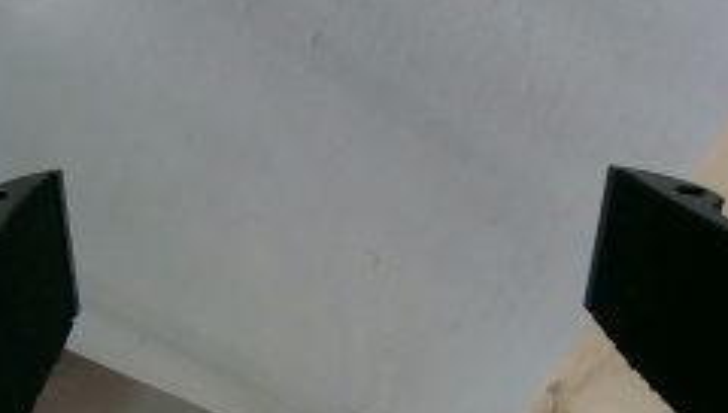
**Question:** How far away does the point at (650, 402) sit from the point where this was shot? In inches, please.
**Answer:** 14.1 inches.

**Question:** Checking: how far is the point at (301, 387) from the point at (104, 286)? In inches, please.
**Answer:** 3.9 inches.

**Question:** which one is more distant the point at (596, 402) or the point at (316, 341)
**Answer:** The point at (596, 402).

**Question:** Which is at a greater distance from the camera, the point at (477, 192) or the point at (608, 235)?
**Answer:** The point at (477, 192).

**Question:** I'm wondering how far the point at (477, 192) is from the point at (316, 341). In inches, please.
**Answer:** 3.8 inches.

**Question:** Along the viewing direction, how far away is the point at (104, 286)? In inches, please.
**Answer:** 10.7 inches.

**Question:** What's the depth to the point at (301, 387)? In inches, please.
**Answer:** 11.9 inches.

